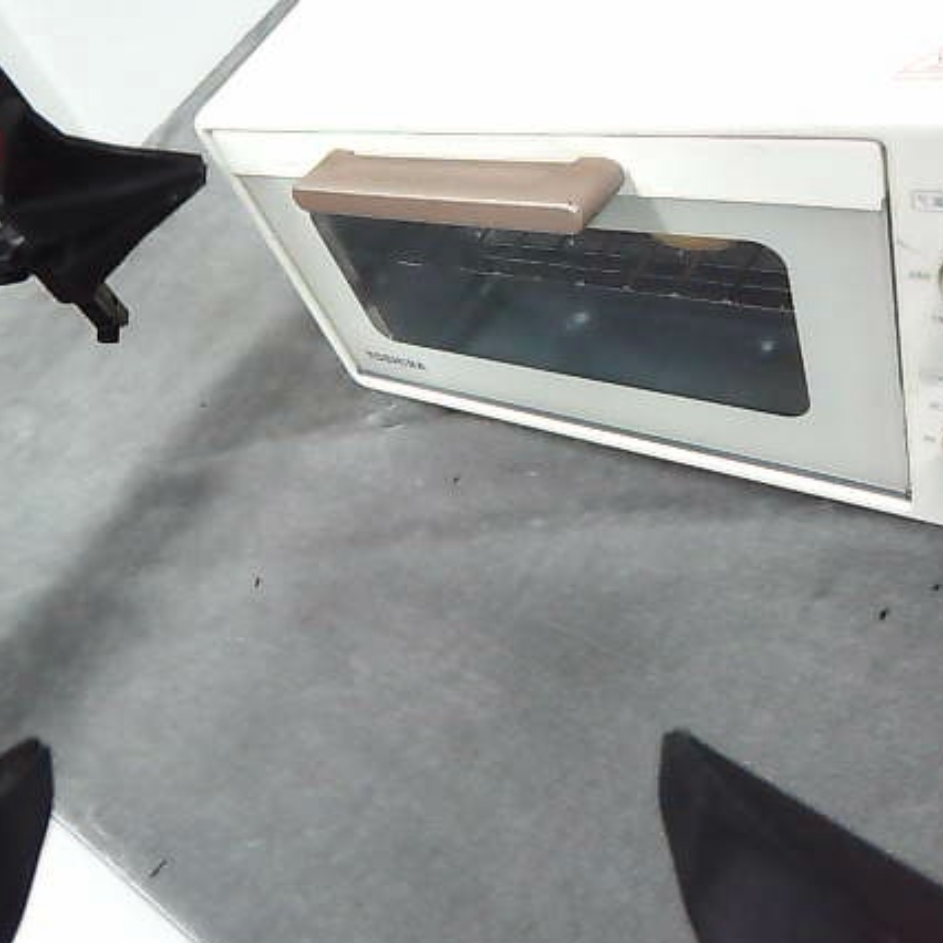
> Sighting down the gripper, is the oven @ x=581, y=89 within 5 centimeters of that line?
no
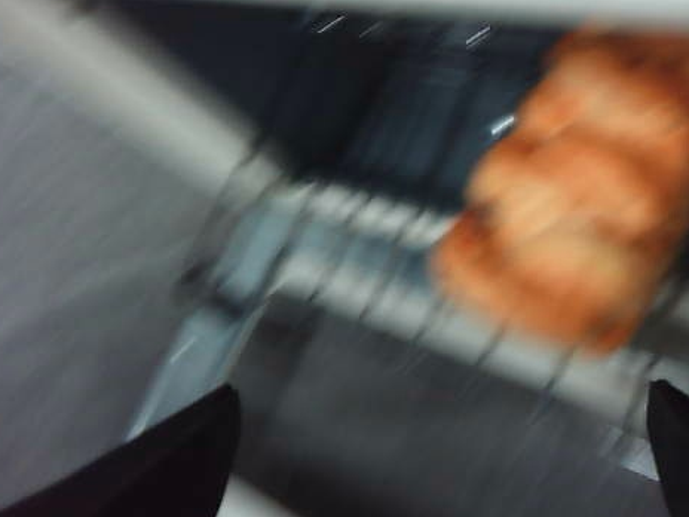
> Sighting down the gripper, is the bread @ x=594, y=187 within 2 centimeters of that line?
no
